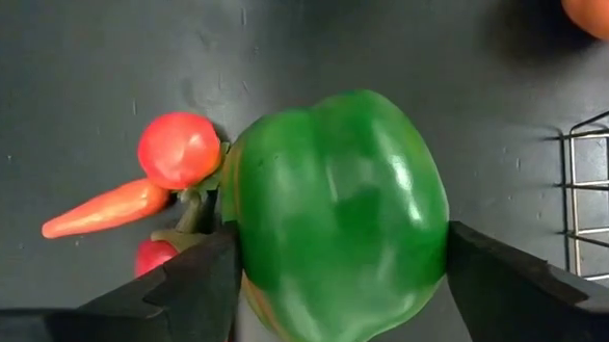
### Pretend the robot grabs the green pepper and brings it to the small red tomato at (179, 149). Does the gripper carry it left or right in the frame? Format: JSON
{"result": "left"}

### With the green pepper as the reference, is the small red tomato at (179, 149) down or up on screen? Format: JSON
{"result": "up"}

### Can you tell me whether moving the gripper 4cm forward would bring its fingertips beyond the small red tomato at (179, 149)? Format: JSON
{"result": true}

